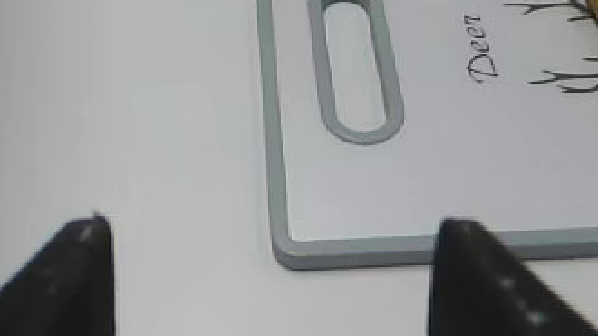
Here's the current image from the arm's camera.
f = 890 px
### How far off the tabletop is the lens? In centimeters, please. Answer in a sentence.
It's 34.7 centimetres up.

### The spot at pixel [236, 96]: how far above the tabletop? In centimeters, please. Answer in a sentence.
It's 0.0 centimetres up.

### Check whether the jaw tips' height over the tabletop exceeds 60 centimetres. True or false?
False.

